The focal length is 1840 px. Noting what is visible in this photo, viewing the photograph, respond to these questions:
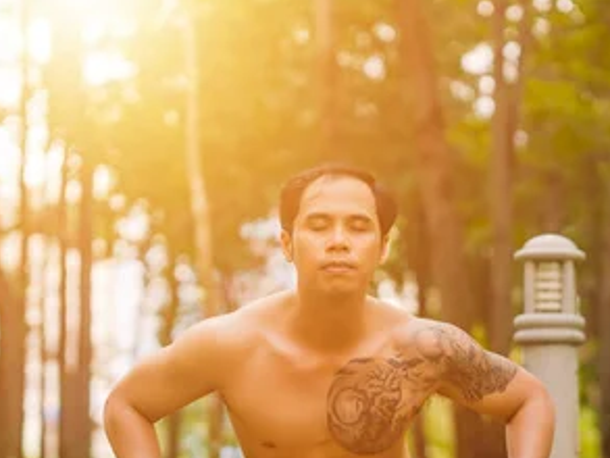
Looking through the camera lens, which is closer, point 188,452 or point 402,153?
point 402,153

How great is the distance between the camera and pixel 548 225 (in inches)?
882

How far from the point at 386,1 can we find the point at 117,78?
334 cm

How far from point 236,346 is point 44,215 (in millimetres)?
19954

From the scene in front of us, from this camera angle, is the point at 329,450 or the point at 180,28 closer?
the point at 329,450

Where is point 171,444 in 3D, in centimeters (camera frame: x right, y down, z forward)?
(-183, 296, 2524)

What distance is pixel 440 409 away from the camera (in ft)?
148

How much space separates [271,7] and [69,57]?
468 centimetres

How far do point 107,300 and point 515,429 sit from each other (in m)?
30.6

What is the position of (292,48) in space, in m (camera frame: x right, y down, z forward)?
(-0.16, -2.27, 23.33)

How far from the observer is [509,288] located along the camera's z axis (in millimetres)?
15323

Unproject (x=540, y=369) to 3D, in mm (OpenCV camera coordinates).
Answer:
(1176, 702, 9165)

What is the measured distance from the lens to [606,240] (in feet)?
73.3

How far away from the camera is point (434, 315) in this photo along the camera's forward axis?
2502 centimetres

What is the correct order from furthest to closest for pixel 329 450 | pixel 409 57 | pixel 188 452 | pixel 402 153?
pixel 188 452, pixel 402 153, pixel 409 57, pixel 329 450

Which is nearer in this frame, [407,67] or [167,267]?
[407,67]

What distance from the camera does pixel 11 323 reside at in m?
17.2

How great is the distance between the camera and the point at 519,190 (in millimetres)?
22336

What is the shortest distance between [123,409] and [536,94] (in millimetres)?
12077

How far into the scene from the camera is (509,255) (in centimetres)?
1533

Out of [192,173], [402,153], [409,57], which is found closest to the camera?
[409,57]

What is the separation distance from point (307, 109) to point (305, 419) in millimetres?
15987

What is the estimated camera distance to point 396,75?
2319 cm
